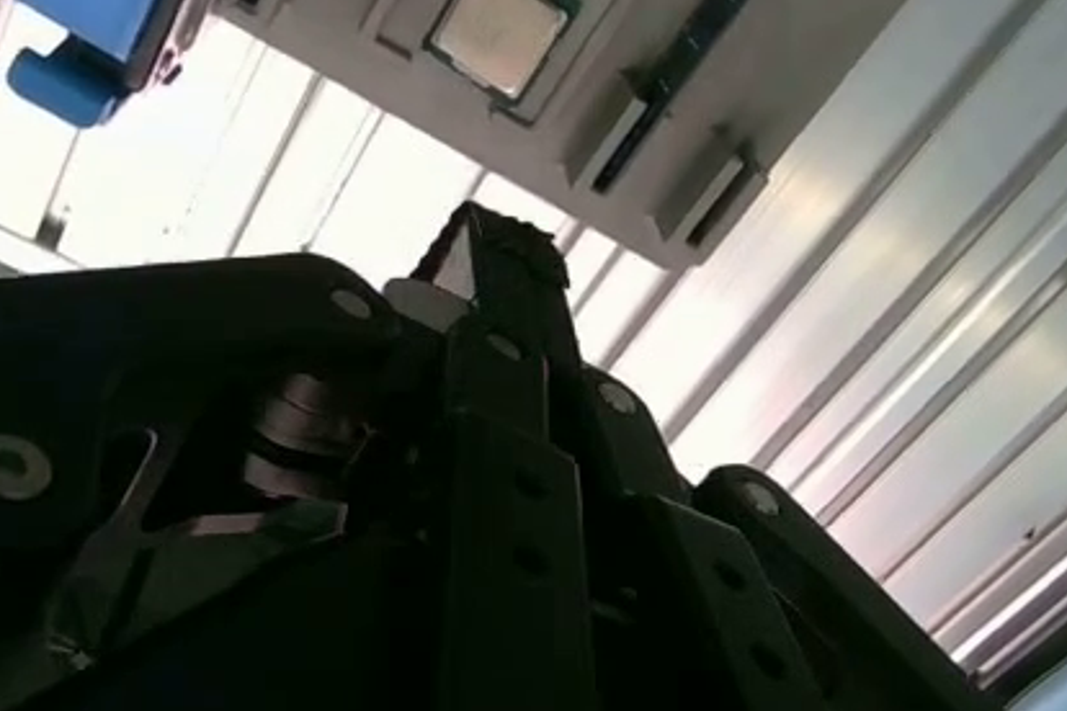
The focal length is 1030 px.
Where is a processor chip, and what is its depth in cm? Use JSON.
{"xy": [496, 32], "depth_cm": 30.6}
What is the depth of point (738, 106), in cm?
32.4
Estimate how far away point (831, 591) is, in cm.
10.9
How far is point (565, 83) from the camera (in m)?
0.314
